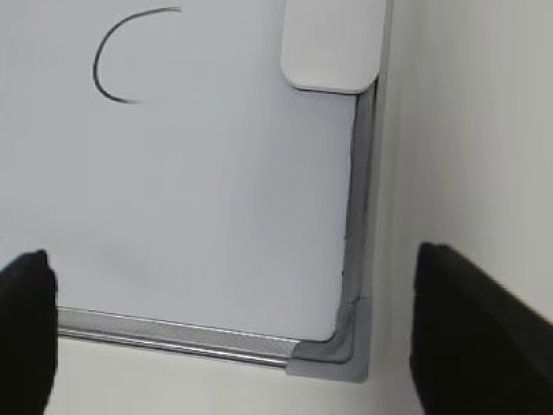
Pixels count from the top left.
the point at (530,206) further than 0.3 meters from cam
1: Yes
2: No
1
the point at (315,120) further than 0.6 meters from cam
1: No
2: Yes
1
the point at (15,317) further than 0.22 meters from cam
1: No
2: Yes
1
the point at (411,164) further than 0.3 meters from cam
1: No
2: Yes
2
